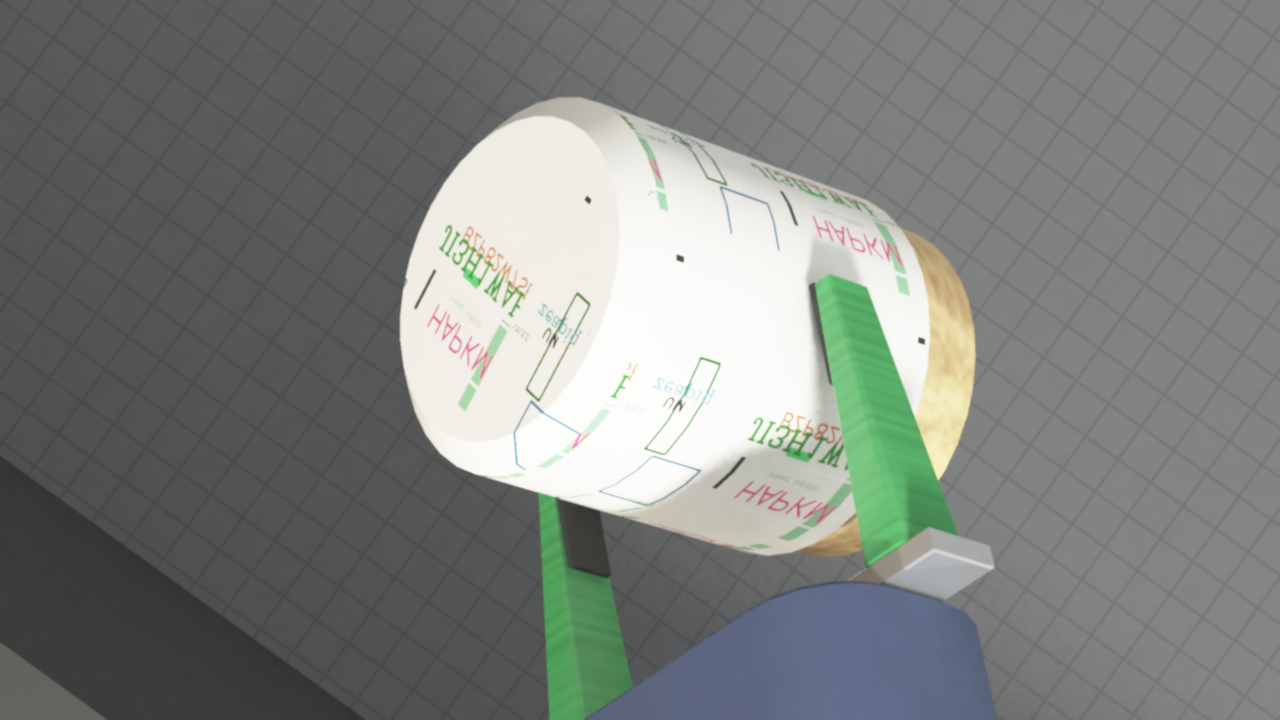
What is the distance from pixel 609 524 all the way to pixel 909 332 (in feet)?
3.047

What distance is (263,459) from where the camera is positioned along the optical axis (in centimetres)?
195.9

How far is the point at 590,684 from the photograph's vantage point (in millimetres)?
1037

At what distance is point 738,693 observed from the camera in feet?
3.155

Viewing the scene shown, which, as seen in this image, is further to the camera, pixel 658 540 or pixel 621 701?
pixel 658 540

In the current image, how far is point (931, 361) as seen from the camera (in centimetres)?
104.5

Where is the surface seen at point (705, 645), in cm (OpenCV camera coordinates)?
(1.4, 5.9, 97.3)

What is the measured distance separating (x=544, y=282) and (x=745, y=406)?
0.051 m

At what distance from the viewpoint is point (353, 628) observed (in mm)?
1954

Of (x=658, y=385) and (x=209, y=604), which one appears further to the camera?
(x=209, y=604)

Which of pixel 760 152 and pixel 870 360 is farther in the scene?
pixel 760 152

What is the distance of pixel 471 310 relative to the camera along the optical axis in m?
1.021

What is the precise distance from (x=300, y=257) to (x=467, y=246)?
943mm

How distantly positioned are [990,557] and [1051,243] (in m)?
1.003

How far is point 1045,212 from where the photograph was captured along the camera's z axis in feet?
6.452

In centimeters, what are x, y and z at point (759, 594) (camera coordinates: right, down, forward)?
(5.0, 9.7, 195.5)

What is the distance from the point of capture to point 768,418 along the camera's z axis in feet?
3.323

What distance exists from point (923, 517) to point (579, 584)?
0.106m

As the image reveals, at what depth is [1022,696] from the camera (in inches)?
76.88

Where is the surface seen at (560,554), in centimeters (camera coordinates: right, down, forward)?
(-1.8, 4.3, 105.2)

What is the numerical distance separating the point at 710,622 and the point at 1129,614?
0.174m
